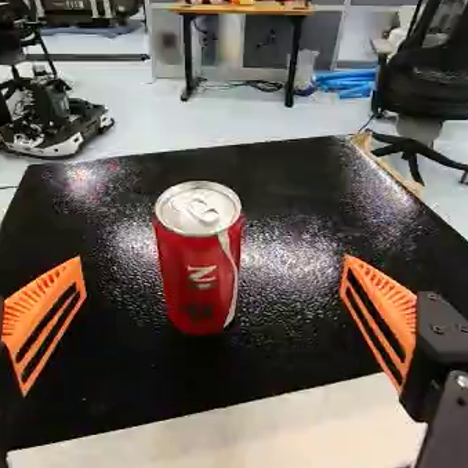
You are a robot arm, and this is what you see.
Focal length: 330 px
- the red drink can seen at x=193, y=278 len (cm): 11.0
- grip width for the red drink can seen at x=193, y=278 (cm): 5.3
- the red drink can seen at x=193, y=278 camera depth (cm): 20.3
